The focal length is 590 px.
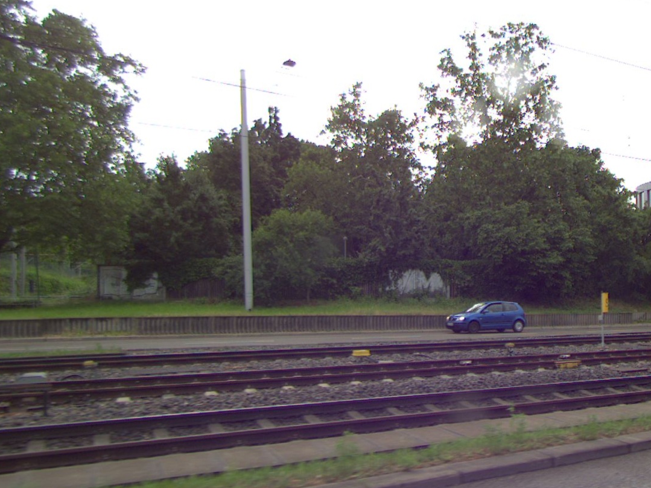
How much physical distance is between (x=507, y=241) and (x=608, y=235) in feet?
23.1

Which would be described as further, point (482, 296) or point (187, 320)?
point (482, 296)

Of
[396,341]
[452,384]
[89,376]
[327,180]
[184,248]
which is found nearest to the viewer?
[452,384]

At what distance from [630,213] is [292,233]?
2060 cm

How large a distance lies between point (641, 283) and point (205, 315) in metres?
29.1

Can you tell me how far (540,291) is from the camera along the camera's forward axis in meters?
33.6

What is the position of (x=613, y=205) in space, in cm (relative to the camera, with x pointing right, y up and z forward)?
(1775, 235, 3470)

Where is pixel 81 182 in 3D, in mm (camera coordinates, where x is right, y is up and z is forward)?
(-13553, 3234, 36705)

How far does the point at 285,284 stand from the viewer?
3412cm

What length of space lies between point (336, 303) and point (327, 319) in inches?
112

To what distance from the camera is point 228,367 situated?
12043mm

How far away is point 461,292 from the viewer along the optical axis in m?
33.6

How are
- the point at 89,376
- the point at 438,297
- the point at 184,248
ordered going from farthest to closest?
the point at 184,248 > the point at 438,297 > the point at 89,376

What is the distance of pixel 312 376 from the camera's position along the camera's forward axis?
11.1 metres

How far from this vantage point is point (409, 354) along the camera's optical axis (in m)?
14.6

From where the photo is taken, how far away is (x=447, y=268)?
34.0m

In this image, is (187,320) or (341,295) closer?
(187,320)

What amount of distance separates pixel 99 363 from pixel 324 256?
67.9 feet

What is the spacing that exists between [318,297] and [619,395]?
954 inches

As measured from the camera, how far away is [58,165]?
28.8 m

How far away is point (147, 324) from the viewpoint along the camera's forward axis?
965 inches

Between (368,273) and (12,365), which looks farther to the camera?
(368,273)

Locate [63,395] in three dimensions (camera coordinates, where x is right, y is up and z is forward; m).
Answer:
(-3.93, -2.23, 9.66)
